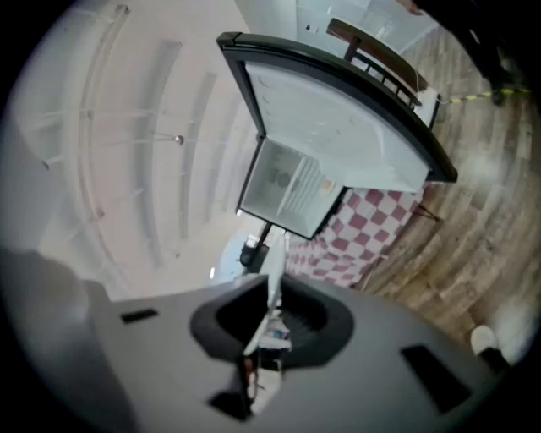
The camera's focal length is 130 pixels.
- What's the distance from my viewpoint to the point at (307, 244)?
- 76.9 cm
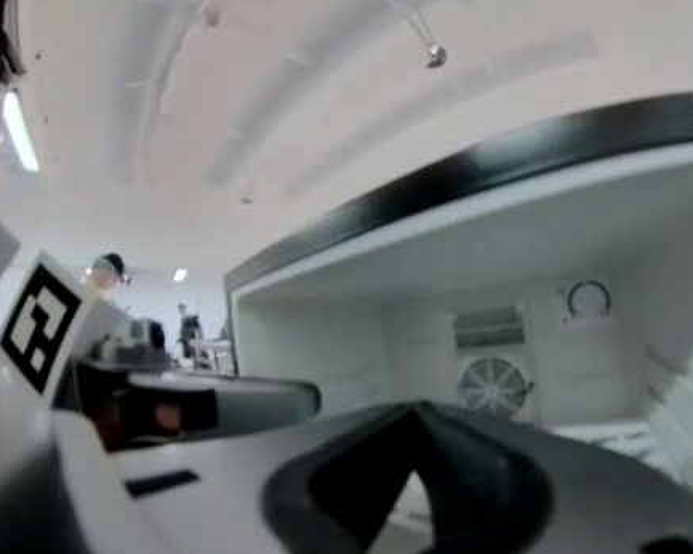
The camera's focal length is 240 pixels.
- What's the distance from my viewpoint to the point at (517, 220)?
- 7.8 cm
